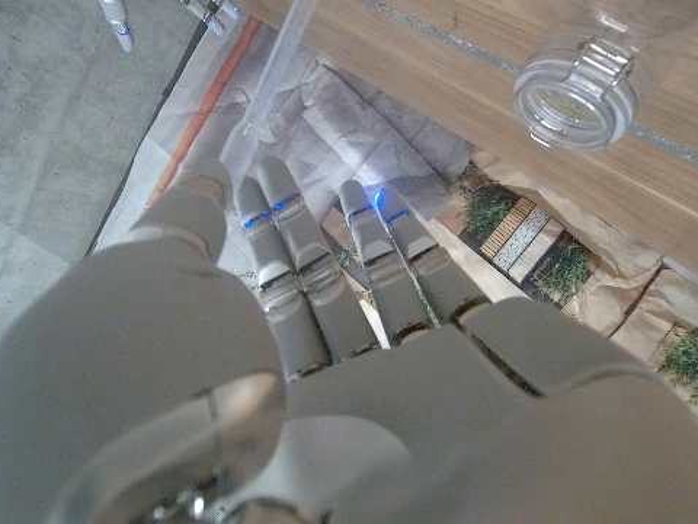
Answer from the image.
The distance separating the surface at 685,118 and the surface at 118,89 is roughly 106.9 cm.
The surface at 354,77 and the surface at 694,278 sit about 69.9 cm from each other.
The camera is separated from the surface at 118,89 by 83.6 cm.
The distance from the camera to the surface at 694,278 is 50.2 cm.
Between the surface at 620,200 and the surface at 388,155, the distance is 40.5 cm.
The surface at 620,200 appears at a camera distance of 46.0 cm.
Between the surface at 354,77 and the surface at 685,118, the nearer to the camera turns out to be the surface at 685,118.
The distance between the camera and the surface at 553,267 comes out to 55.8 cm.
